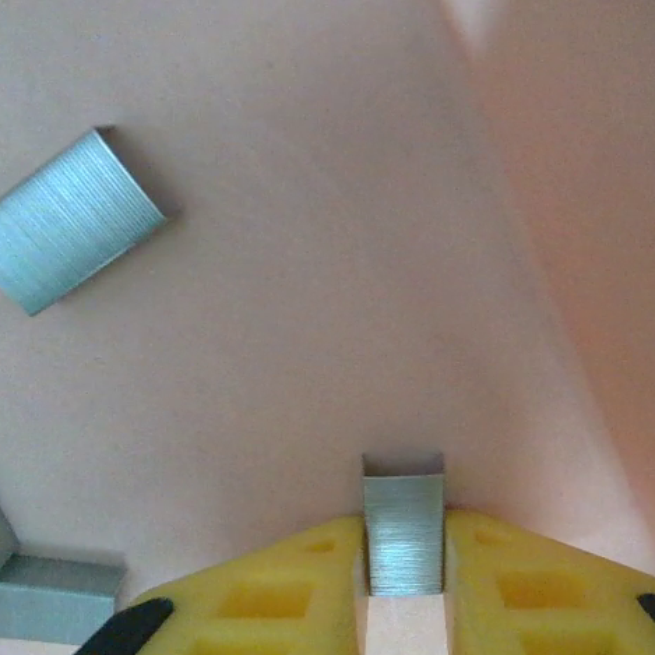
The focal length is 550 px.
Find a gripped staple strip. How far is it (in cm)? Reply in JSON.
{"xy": [404, 502], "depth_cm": 8.4}
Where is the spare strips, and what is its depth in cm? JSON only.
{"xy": [57, 222], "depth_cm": 6.3}
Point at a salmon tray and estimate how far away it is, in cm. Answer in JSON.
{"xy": [342, 306], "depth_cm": 7.4}
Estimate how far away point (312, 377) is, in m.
0.078
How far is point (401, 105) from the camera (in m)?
0.065
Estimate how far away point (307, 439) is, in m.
0.082
